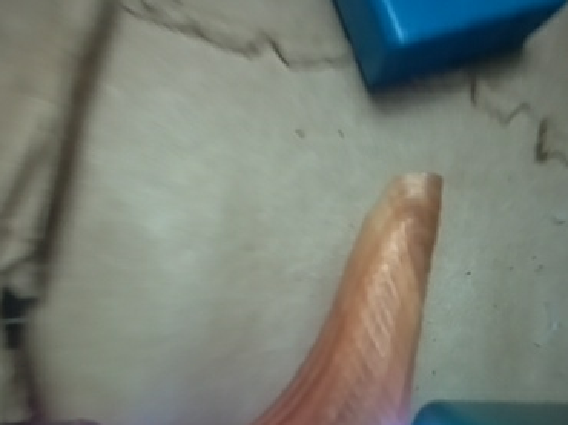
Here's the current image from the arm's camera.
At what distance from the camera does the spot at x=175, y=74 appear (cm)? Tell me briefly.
The spot at x=175, y=74 sits 8.5 centimeters from the camera.
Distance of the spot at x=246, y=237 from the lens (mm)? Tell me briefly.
The depth of the spot at x=246, y=237 is 82 millimeters.
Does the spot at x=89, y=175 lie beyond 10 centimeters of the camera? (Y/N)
N
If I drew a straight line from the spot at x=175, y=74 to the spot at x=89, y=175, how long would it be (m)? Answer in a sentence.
The direct distance between the spot at x=175, y=74 and the spot at x=89, y=175 works out to 0.022 meters.
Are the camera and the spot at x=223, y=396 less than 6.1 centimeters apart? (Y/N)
N
